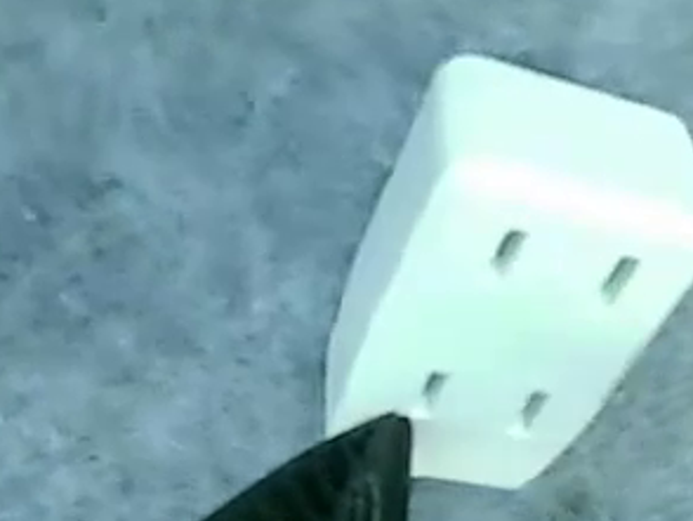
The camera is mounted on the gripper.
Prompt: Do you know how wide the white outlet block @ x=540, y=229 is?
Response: About 3.3 cm.

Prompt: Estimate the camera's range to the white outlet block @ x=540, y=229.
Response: About 10.4 cm.

